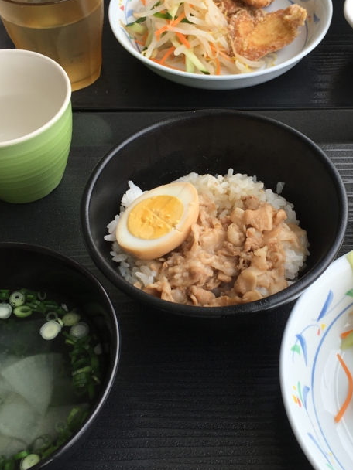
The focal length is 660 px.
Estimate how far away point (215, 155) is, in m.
0.338
